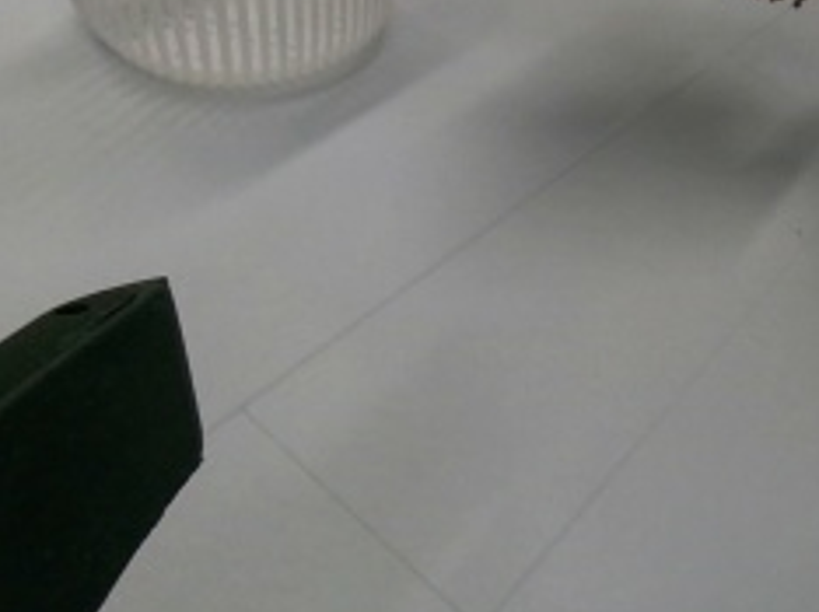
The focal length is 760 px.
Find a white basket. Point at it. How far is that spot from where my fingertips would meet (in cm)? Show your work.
Where the fingertips would meet: at (544, 345), depth ≈ 10.8 cm
White basket: at (271, 22), depth ≈ 26.8 cm
Forward = object depth - fingertip depth = 26.8 - 10.8 = 16.0 cm
Right of the fingertips ≈ -9.0 cm
Down from the fingertips ≈ -12.2 cm
Total distance = √(forward² + right² + down²) = √(16.0² + (-9.0)² + (-12.2)²) = 22.0 cm
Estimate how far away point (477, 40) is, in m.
0.342
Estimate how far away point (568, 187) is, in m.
0.303
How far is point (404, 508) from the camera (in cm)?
21.5
